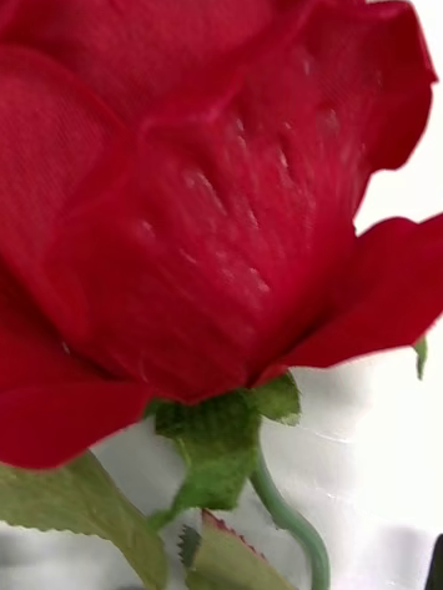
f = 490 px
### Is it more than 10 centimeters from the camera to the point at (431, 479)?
yes

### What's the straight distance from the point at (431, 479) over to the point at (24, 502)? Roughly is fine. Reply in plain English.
Estimated: 10 centimeters.

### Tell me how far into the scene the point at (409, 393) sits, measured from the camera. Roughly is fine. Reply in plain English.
Its depth is about 12 centimeters.

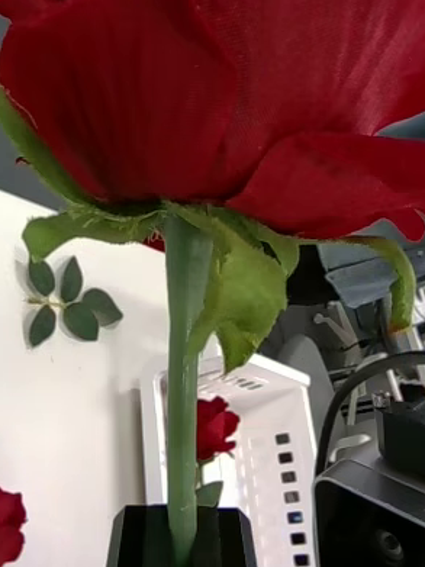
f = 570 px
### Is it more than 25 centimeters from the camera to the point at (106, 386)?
yes

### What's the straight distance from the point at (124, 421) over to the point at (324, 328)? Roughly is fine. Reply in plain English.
Estimated: 320 centimeters.

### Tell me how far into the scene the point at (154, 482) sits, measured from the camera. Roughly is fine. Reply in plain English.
Its depth is about 60 centimeters.

